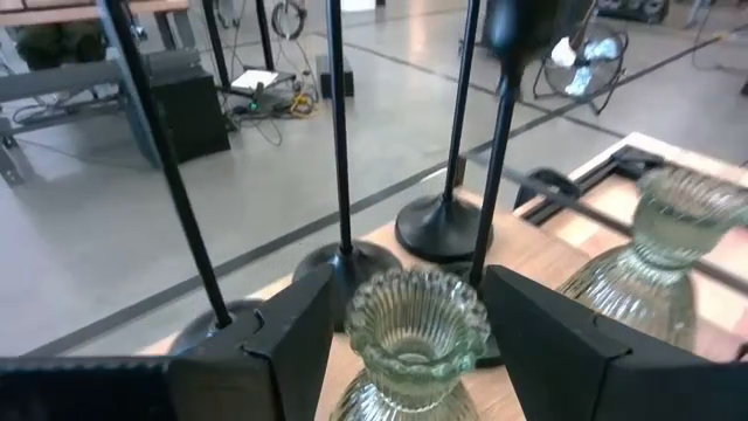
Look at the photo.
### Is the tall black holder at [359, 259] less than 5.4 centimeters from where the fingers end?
no

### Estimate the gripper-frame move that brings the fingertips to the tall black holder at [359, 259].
left: 2.0 centimeters / down: 4.0 centimeters / forward: 9.3 centimeters

